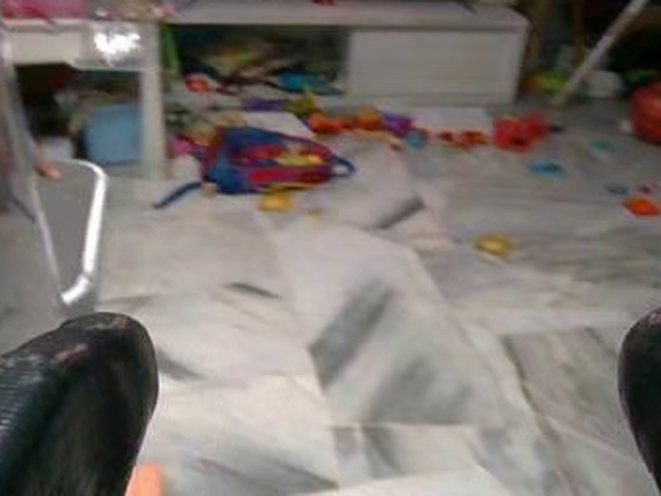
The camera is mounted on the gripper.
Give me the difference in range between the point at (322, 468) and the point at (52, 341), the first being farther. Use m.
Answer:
1.09
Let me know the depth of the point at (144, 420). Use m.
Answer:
0.10
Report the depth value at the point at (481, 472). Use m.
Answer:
1.19
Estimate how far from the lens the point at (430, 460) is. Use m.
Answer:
1.20
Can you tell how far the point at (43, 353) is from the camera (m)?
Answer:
0.08
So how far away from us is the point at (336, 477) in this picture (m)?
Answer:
1.16
